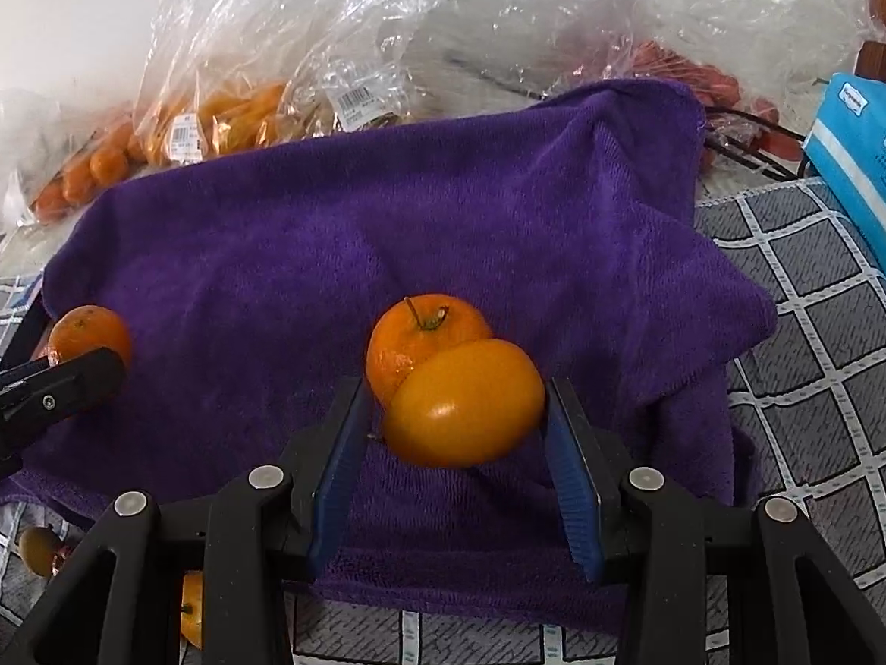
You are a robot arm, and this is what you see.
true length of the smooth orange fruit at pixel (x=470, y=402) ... 4 cm
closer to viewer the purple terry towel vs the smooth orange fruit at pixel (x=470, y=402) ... the smooth orange fruit
